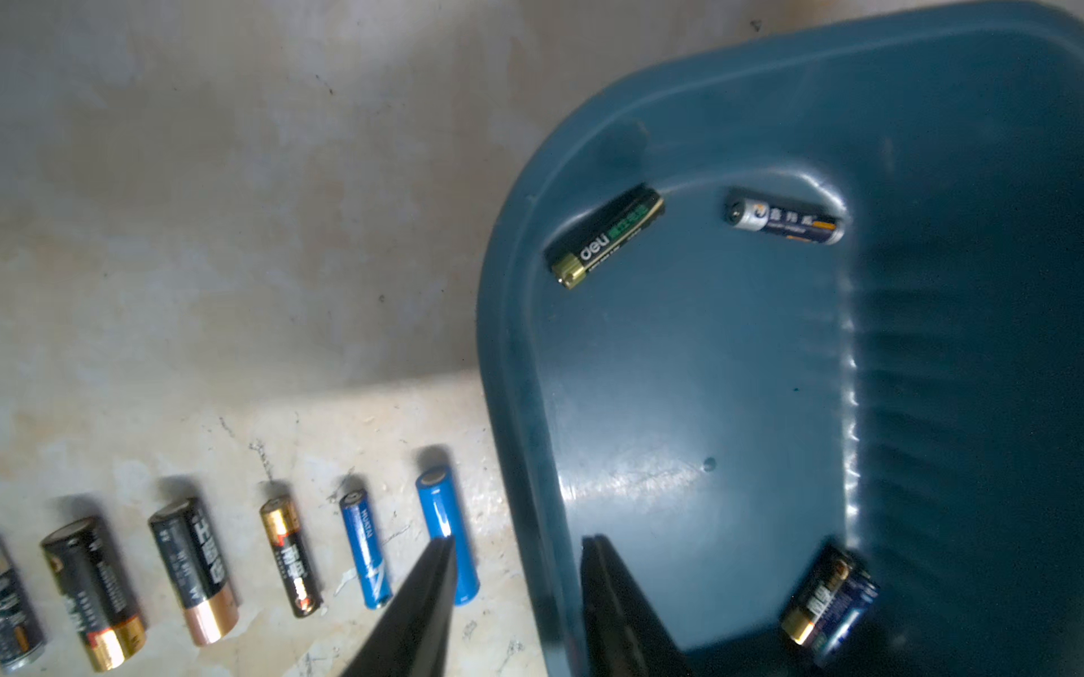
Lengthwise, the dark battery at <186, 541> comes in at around 50 mm.
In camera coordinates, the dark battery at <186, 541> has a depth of 129 mm.
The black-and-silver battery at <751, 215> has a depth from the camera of 136 mm.
